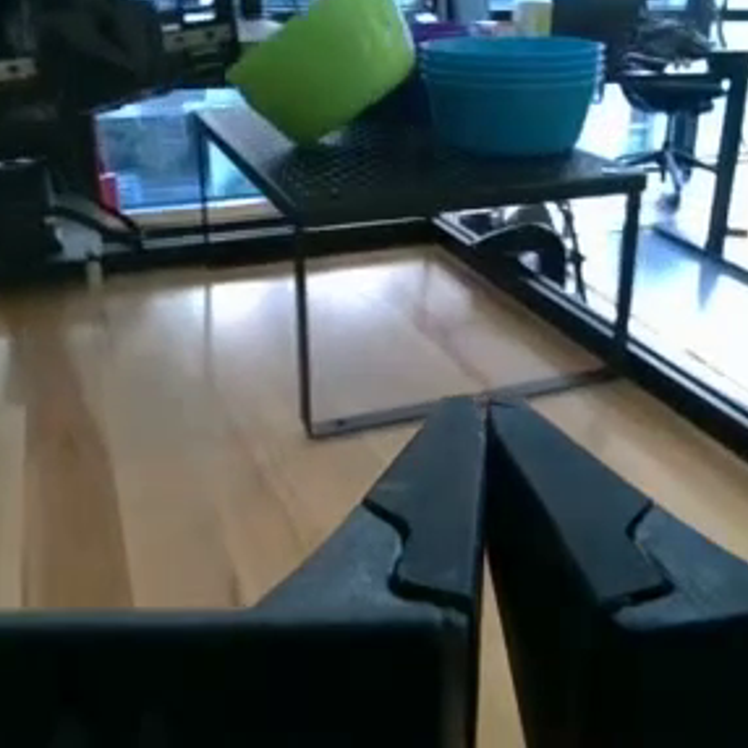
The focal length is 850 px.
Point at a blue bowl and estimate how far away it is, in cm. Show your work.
Position in the image: (500, 121)
Endpoints: (431, 120), (588, 113)
Span in pixels = √((588 - 431)² + (120 - 113)²) = 157 px
Real span ≈ 10.0 cm
Depth = focal length · real span / span in pixels = 850 · 10.0 / 157 = 54.1 cm
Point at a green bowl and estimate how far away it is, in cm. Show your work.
Position in the image: (336, 58)
Endpoints: (260, 114), (400, 12)
Span in pixels = √((400 - 260)² + (114 - 12)²) = 173 px
Real span ≈ 11.5 cm
Depth = focal length · real span / span in pixels = 850 · 11.5 / 173 = 56.5 cm
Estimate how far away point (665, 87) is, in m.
3.286
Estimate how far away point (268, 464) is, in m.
0.459
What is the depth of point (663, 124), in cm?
369.6
